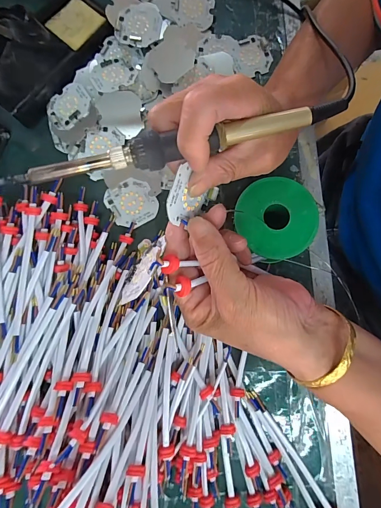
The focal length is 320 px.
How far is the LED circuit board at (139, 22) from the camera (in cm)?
34.4
